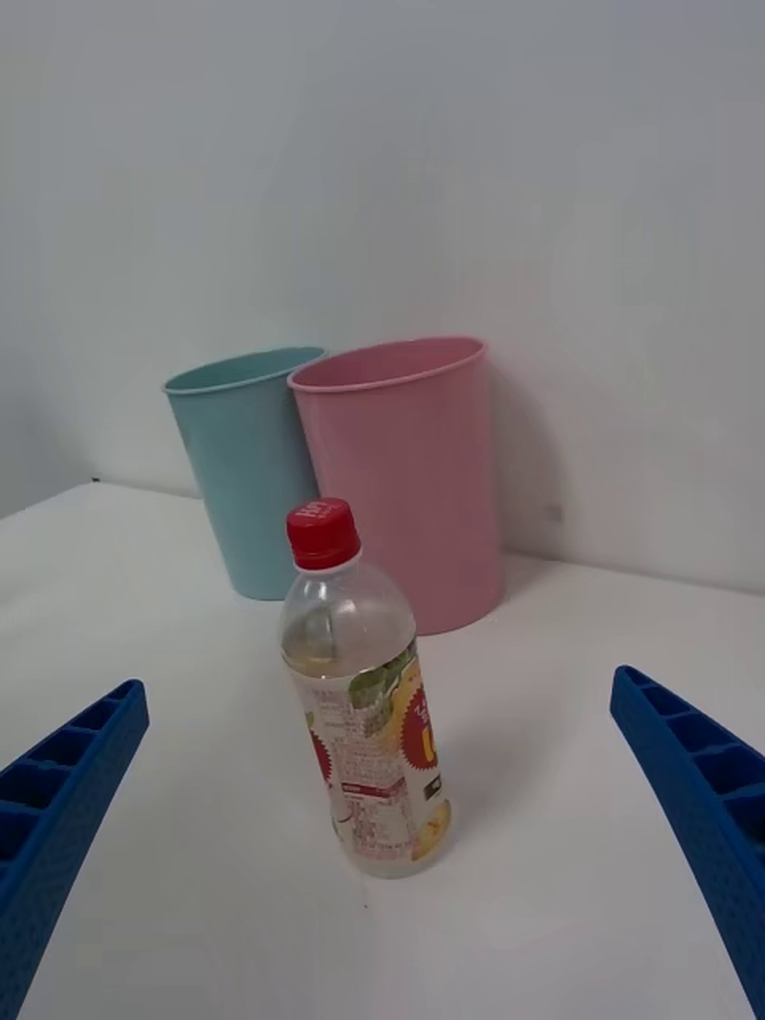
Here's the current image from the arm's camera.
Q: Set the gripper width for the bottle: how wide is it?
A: Approx. 5.9 cm
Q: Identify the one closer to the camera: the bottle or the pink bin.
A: The bottle
